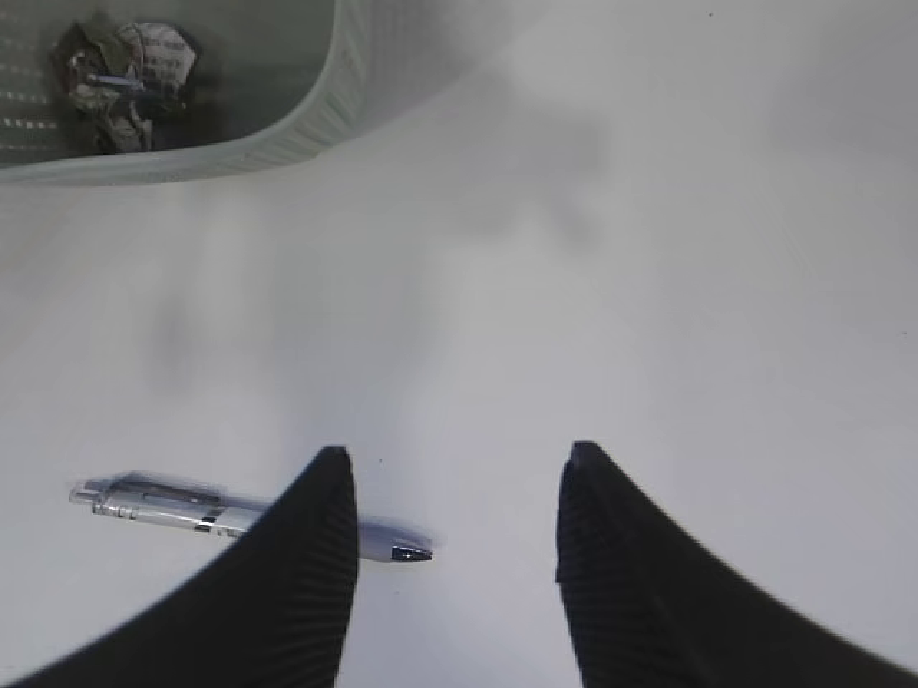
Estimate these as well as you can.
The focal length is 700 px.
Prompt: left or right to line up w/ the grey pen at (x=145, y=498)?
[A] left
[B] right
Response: A

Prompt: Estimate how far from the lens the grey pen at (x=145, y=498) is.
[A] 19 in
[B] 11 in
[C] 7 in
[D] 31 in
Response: B

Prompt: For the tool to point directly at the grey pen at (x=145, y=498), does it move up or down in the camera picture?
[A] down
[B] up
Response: A

